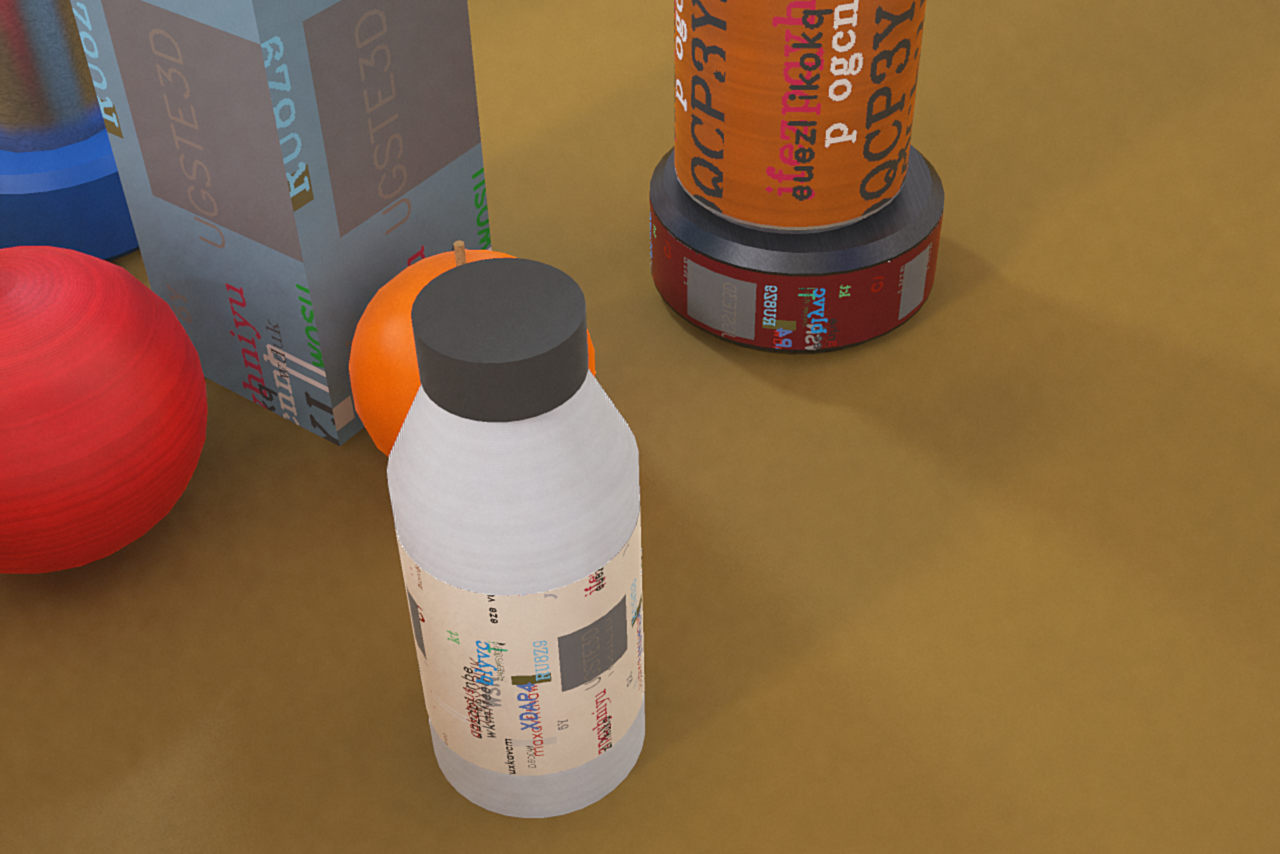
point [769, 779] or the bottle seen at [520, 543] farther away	Point [769, 779]
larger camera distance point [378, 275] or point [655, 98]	Point [655, 98]
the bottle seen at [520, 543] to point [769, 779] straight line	95 mm
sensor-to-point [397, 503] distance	280 mm
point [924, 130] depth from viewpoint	529 mm
